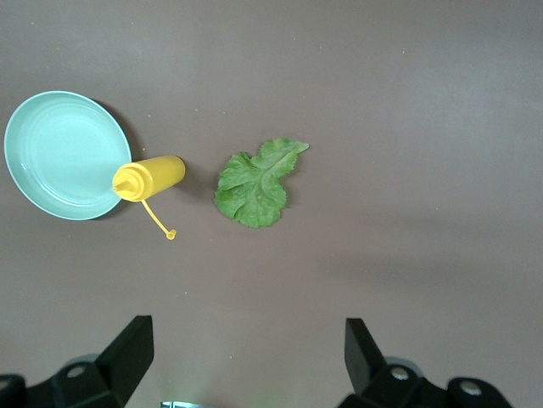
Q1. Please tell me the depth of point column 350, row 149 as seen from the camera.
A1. approx. 50.7 centimetres

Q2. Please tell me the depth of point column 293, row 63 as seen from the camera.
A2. approx. 48.0 centimetres

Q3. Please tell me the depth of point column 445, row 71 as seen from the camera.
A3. approx. 47.4 centimetres

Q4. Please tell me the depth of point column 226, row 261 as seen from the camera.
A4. approx. 56.2 centimetres

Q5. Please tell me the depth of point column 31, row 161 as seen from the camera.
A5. approx. 52.3 centimetres

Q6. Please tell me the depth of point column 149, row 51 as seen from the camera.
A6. approx. 48.4 centimetres

